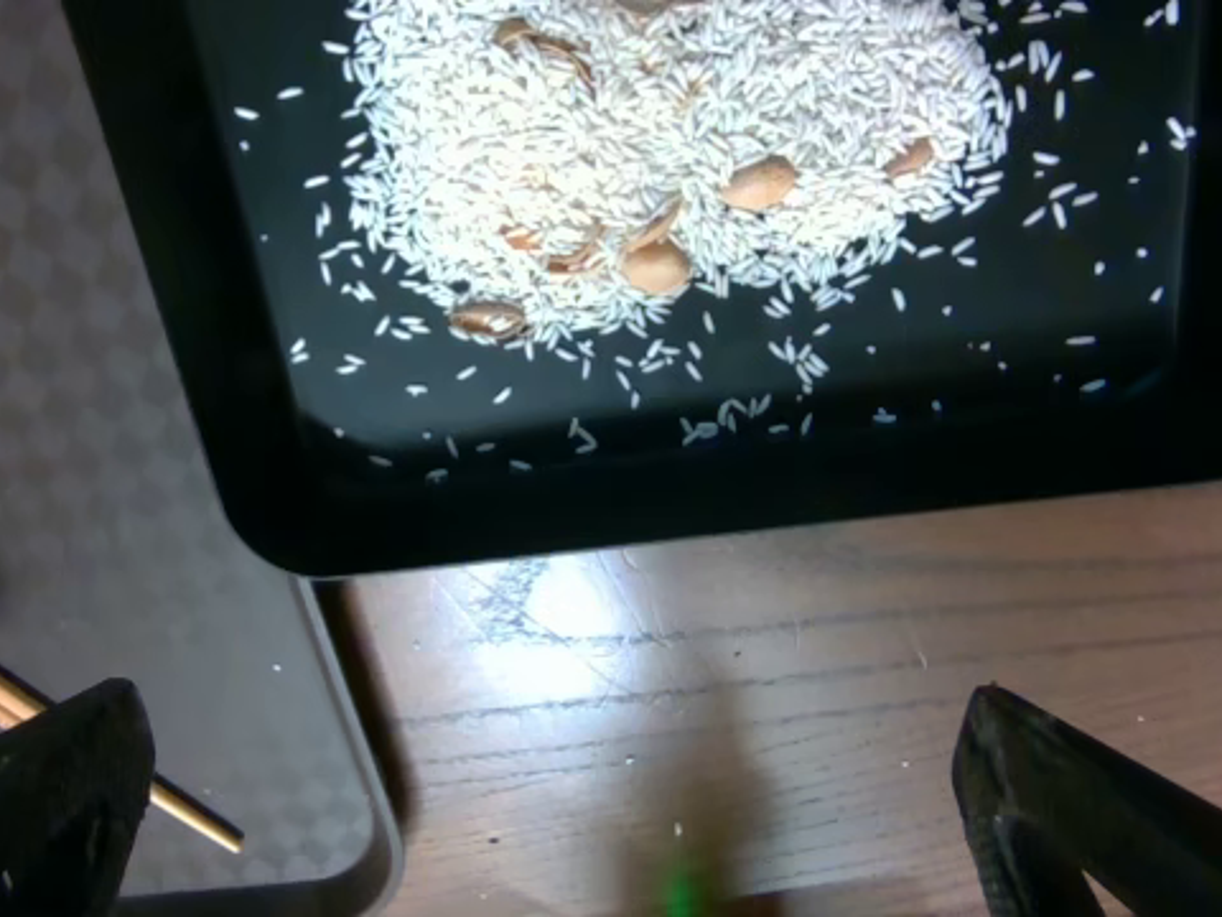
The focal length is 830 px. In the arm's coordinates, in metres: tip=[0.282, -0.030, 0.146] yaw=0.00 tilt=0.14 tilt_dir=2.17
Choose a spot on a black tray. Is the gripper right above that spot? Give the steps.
Black tray: at (1215, 357)
Spot straight below the gripper: (585, 409)
Gap right in the image: about 0.162 m
Gap up in the image: about 0.022 m
Image right, in the arm's axes = (cos(yaw), sin(yaw)) = (cos(0.00), sin(0.00)) = (1.000, 0.000)
Image up, in the arm's axes = (-sin(yaw), cos(yaw)) = (0.000, 1.000)
Move = gap right * image right + gap up * image up = 0.162 * (1.000, 0.000) + 0.022 * (0.000, 1.000) = (0.162, 0.022) m
Target = tip + move = (0.282, -0.030) + (0.162, 0.022) = (0.444, -0.008) m
Distance to move = sqrt(0.162^2 + 0.022^2) = 0.163 m
Lined up (within 0.02 m)? 0.163 >= 0.02, so no
